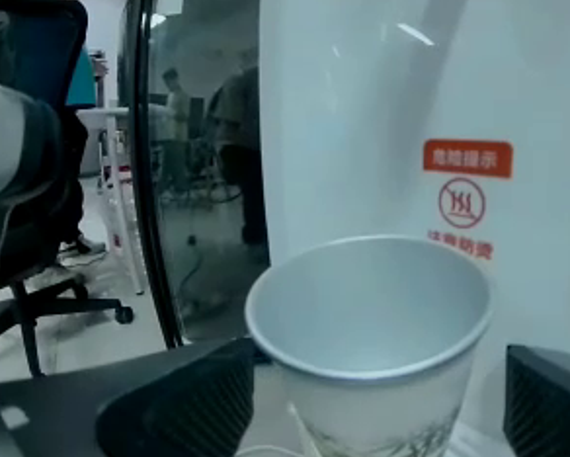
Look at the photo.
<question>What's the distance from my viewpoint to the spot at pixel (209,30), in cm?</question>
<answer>58.8</answer>
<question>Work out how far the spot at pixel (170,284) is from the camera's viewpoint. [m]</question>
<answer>0.759</answer>
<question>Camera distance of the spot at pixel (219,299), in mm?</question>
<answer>774</answer>
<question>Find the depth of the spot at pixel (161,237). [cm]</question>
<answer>71.5</answer>
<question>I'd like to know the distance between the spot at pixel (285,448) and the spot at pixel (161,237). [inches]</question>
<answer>20.6</answer>
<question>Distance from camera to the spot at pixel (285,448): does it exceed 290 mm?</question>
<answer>Yep.</answer>
